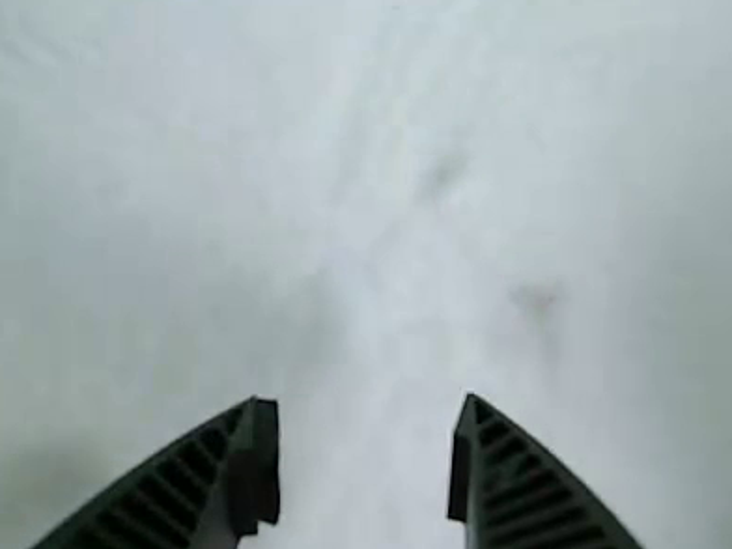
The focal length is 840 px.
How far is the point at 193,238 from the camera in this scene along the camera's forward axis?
0.530 feet

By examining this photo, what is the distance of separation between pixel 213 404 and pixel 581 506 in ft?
0.246

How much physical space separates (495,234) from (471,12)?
0.162 ft

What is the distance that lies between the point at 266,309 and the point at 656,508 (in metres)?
0.082

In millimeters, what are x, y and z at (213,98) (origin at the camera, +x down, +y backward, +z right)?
(-36, -170, -31)

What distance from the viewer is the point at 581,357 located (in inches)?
6.52

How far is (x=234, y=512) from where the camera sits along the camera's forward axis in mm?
119

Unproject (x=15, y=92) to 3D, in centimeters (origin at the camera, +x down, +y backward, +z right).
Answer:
(-3.6, -16.4, -6.9)

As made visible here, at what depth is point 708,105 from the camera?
18.4cm

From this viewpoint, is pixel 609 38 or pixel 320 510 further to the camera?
pixel 609 38

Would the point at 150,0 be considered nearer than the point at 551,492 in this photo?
No

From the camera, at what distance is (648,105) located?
18.2 cm

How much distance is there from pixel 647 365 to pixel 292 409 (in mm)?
69

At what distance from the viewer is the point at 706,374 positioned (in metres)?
0.168

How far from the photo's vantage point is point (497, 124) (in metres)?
0.176

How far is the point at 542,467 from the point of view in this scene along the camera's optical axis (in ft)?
0.360

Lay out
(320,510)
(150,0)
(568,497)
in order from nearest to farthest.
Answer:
(568,497) < (320,510) < (150,0)

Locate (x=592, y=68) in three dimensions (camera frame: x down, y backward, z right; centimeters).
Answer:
(-4.3, -18.3, 4.8)

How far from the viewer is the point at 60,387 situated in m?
0.151

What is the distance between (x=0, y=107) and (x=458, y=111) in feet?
0.300

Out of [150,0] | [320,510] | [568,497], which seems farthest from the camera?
[150,0]

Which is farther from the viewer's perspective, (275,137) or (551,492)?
(275,137)

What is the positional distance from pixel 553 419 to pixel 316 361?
0.046 m
